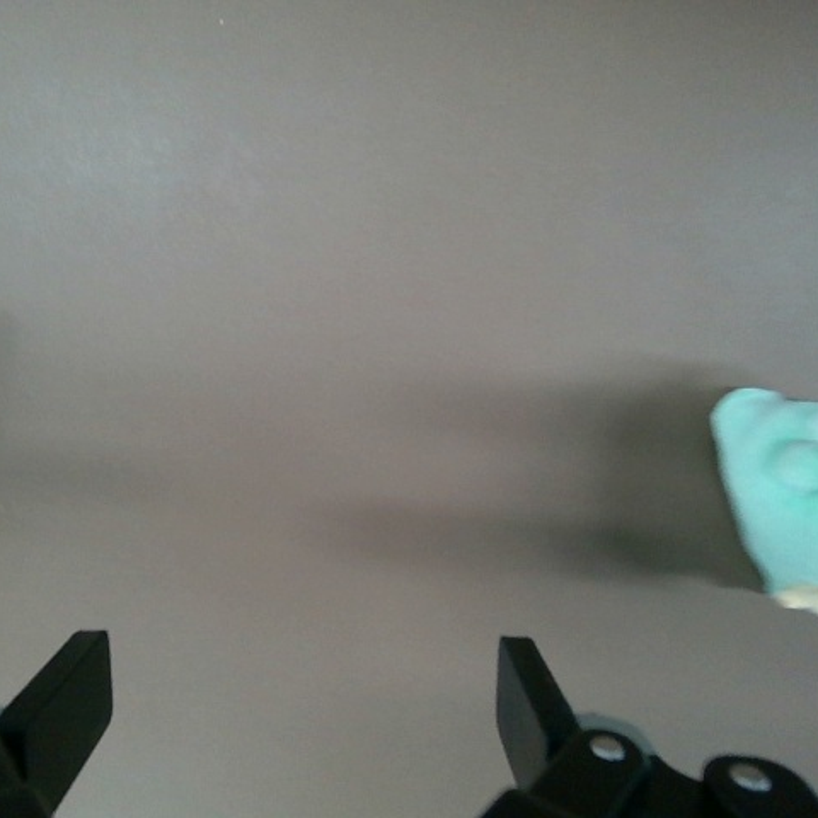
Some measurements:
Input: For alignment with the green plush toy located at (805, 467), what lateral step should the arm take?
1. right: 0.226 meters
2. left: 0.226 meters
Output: 1
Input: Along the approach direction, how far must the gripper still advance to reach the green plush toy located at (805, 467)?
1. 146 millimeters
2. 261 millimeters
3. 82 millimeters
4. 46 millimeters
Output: 1
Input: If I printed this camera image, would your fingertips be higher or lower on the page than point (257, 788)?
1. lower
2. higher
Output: 2
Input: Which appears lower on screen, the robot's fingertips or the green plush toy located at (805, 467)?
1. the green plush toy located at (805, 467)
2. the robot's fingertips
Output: 2
